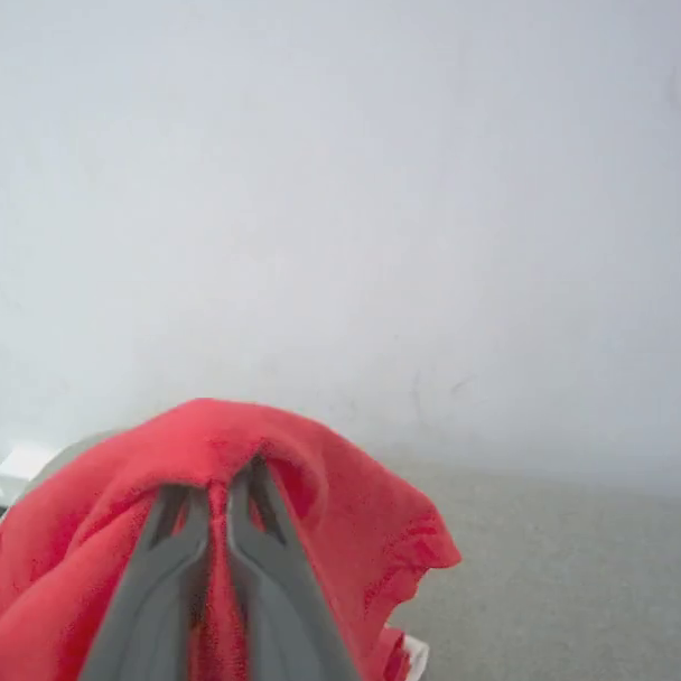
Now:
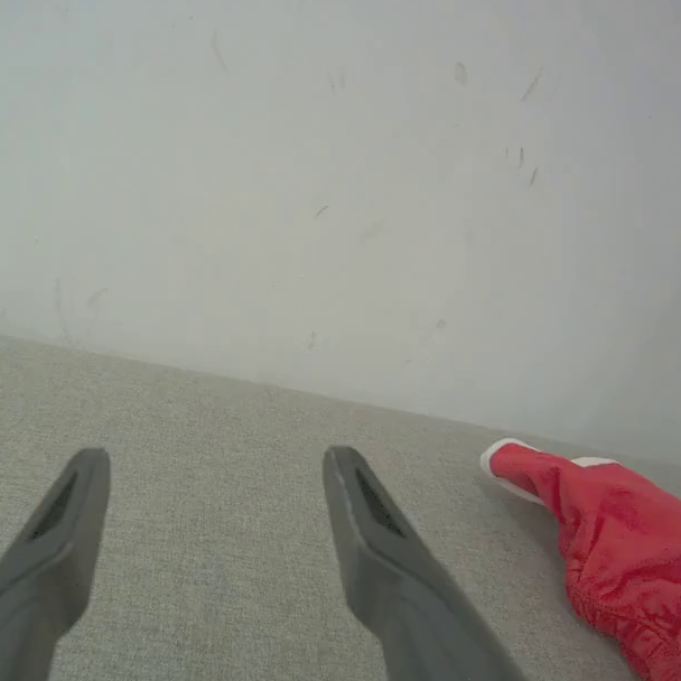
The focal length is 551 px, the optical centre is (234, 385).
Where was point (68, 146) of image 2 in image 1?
[478, 241]
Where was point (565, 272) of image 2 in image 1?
out of view
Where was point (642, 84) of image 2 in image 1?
out of view
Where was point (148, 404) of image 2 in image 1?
[656, 637]
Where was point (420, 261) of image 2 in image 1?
out of view
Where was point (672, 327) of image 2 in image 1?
out of view
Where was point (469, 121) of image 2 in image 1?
out of view
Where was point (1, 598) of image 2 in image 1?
on the gripper
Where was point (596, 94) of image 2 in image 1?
out of view
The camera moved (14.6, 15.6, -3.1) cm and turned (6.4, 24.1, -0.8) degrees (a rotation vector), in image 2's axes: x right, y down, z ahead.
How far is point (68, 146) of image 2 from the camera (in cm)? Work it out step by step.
Match in image 1: (478, 241)
Lens distortion: small
Without the rotation = (478, 241) rotated by (-6.4, -24.1, 0.8) degrees = (231, 317)
Parallax in y = 317 − 146 = 171 px
Pixels from centre = 317 − 385 = -68 px
Depth = (focal length × move down − pixels from centre × move ahead) ÷ parallax = (551 × 15.6 − (-68) × (-3.1)) ÷ 171 = (8595.6 − 210.8) ÷ 171 = 8384.8 ÷ 171 = 49.0 cm
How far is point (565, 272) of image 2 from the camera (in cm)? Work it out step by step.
Match in image 1: out of view, so can't triangulate
Estimated depth ≈ 53.9 cm
